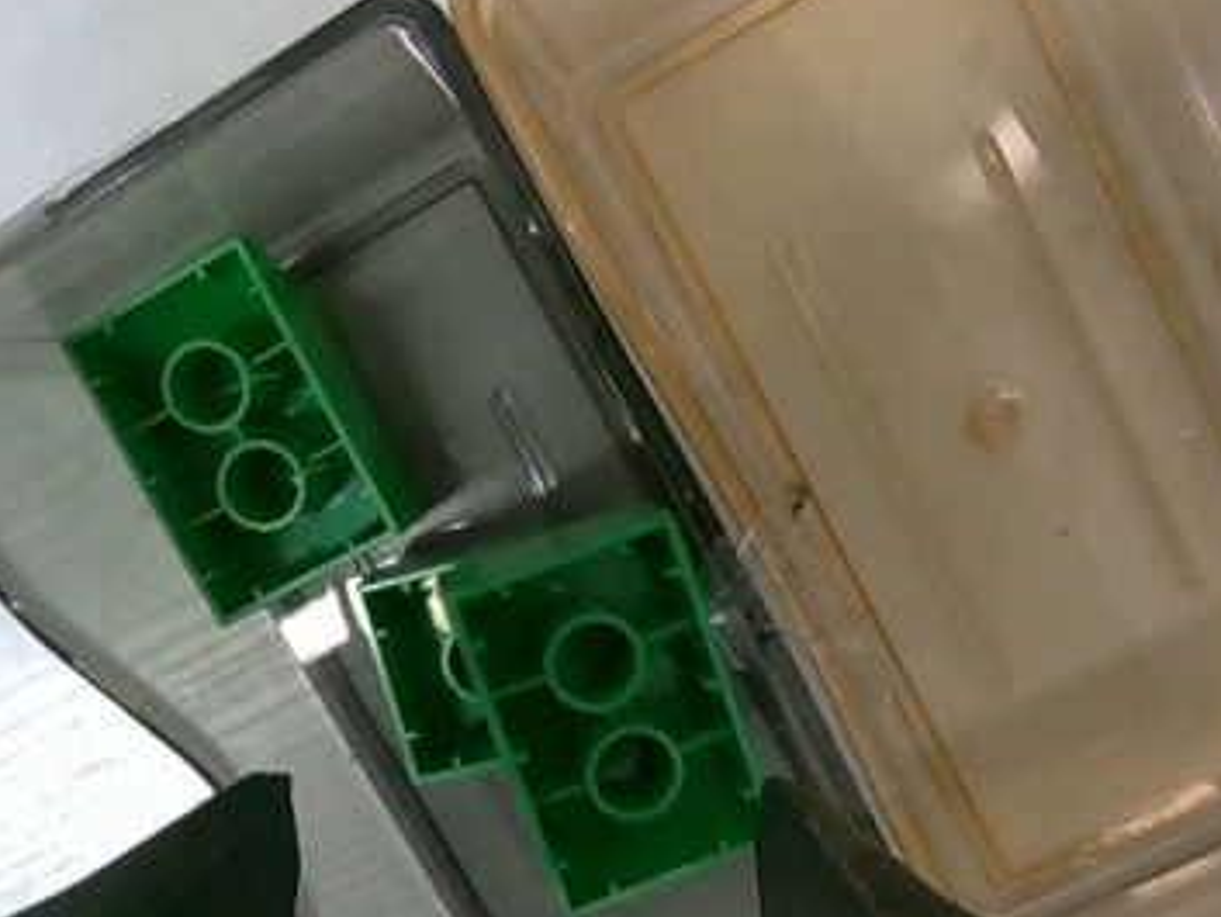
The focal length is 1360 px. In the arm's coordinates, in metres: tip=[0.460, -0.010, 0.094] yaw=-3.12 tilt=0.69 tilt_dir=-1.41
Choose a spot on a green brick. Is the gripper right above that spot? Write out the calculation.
Green brick: pixel (223, 389)
Going straight down, the gripper lands at: (560, 736)
Gap right in the picture ≈ -0.054 m
Gap up in the picture ≈ 0.046 m
Picture right, in the arm's axes = (cos(yaw), sin(yaw)) = (cos(-3.12), sin(-3.12)) = (-1.000, -0.022)
Picture up, in the arm's axes = (-sin(yaw), cos(yaw)) = (0.022, -1.000)
Move = gap right · picture right + gap up · picture up = -0.054 · (-1.000, -0.022) + 0.046 · (0.022, -1.000) = (0.055, -0.045) m
New position = tip + move = (0.460, -0.010) + (0.055, -0.045) = (0.515, -0.055) m
Distance to move = √(0.055² + (-0.045)²) = 0.071 m
Lined up (within 0.02 m)? 0.071 ≥ 0.02, so no
